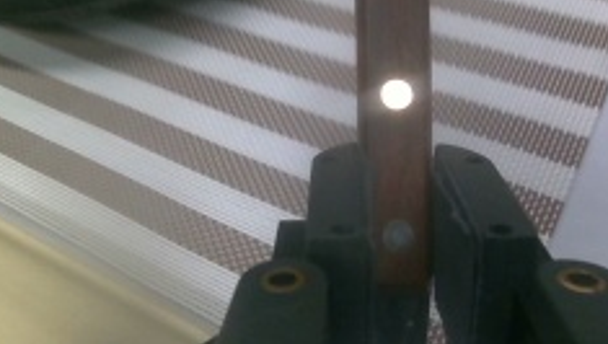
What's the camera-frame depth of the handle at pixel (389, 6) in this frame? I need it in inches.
3.7 in
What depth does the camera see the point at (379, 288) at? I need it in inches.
3.4 in
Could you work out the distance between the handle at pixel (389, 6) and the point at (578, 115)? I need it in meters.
0.096 m
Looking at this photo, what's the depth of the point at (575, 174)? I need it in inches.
6.0 in
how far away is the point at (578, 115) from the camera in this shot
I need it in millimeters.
161 mm
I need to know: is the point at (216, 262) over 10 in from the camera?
No
